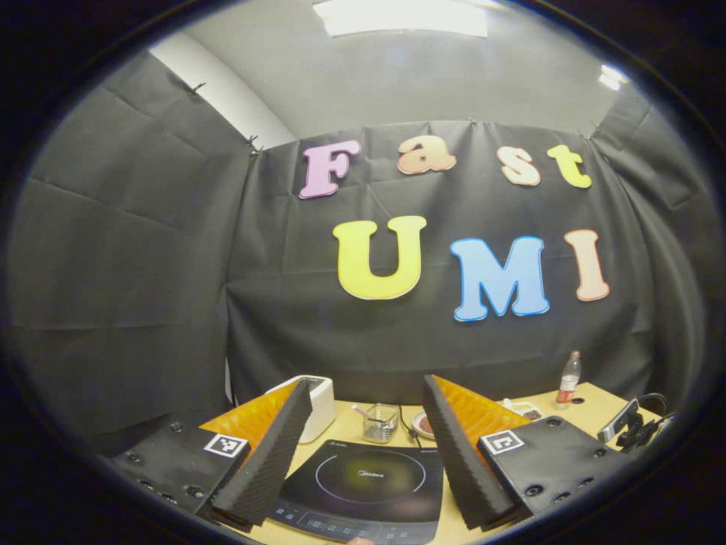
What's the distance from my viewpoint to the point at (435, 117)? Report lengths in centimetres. 195.5 cm.
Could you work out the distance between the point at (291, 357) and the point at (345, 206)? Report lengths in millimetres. 728 mm.
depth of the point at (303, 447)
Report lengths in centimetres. 46.8 cm.
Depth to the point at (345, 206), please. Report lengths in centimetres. 96.0 cm.
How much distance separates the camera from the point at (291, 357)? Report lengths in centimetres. 87.4 cm.
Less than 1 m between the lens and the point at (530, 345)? Yes.
